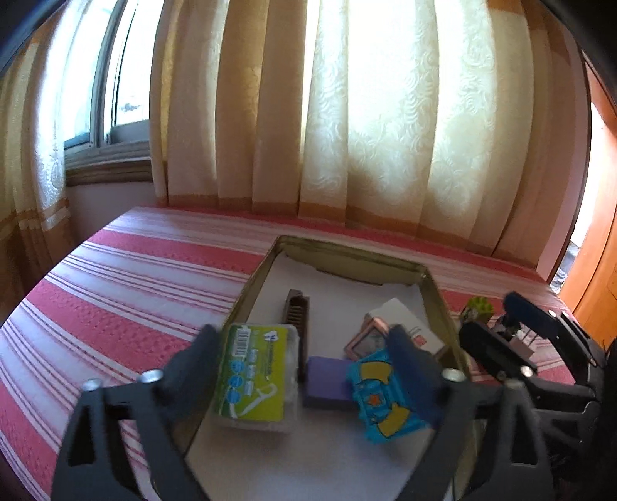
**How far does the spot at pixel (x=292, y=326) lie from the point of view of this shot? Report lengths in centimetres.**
16.1 centimetres.

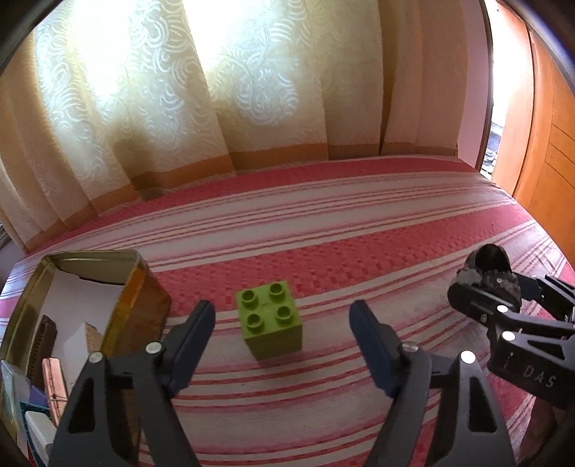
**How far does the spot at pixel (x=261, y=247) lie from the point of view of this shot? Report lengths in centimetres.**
20.2 centimetres.

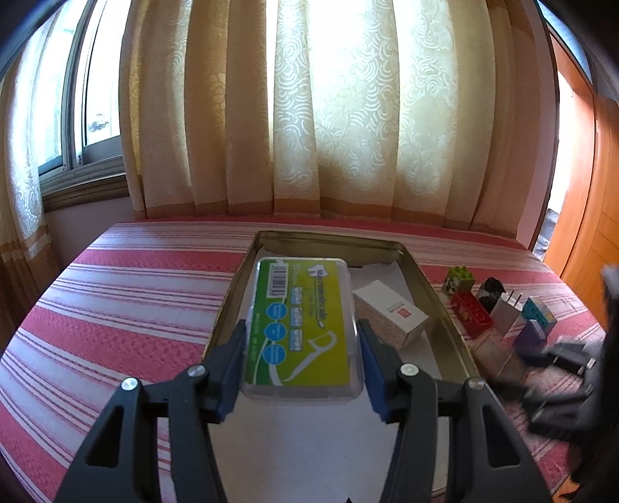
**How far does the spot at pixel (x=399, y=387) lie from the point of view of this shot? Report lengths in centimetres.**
7.1 centimetres.

